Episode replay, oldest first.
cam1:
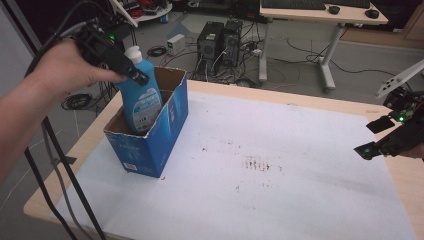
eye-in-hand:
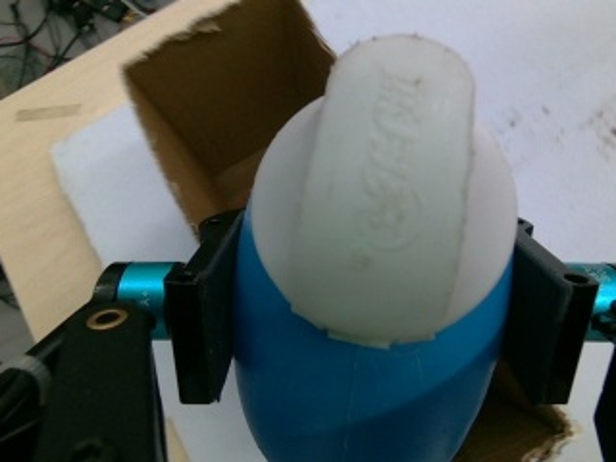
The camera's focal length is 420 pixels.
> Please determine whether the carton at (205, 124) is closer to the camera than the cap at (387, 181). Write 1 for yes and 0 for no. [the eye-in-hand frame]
0
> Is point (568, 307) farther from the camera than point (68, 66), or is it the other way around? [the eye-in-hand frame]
point (68, 66)
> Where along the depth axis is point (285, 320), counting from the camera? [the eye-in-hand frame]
about 77 millimeters
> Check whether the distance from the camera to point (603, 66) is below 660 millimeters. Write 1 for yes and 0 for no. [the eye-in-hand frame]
1
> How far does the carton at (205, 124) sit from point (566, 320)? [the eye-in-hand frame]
about 254 millimeters
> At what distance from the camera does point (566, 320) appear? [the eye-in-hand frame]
about 74 millimeters
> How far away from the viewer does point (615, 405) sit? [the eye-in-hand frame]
about 68 millimeters
